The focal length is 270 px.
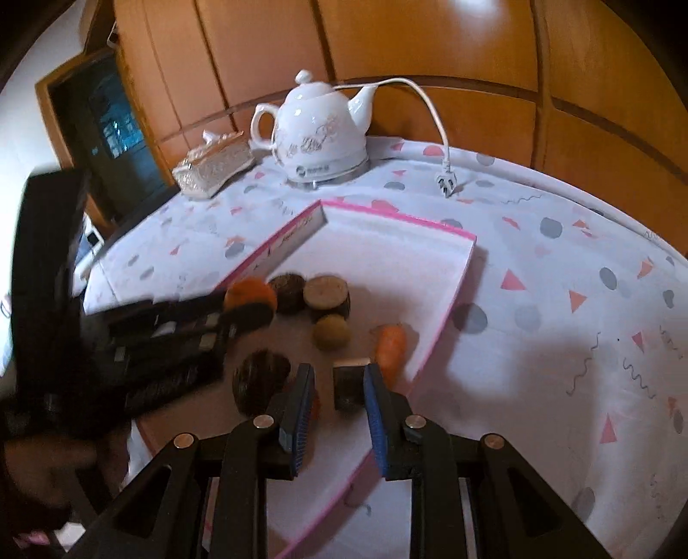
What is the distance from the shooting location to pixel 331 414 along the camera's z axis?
0.540 feet

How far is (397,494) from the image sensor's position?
0.12 metres

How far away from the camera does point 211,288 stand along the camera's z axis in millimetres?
286

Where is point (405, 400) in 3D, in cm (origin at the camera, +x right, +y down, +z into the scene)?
(2.5, 3.9, 9.4)

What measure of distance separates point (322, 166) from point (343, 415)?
0.35 m

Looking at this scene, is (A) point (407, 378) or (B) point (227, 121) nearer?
(A) point (407, 378)

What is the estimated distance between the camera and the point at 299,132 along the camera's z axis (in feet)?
1.10

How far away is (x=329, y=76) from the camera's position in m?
0.39

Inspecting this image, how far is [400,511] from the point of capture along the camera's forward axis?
0.380 ft

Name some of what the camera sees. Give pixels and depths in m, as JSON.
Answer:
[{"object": "carrot", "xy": [390, 344], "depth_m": 0.172}, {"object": "orange", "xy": [250, 293], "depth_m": 0.170}, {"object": "small dark block", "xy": [348, 385], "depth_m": 0.135}]

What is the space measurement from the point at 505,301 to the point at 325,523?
220 millimetres

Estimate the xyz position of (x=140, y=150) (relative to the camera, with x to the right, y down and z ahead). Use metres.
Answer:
(-2.824, -2.118, 2.512)

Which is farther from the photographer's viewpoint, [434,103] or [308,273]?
[434,103]

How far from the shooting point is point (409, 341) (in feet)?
0.62

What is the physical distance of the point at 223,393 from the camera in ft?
0.62

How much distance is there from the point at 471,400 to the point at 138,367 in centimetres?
18.8

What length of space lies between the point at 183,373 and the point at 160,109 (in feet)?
4.29

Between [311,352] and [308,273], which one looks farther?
[308,273]
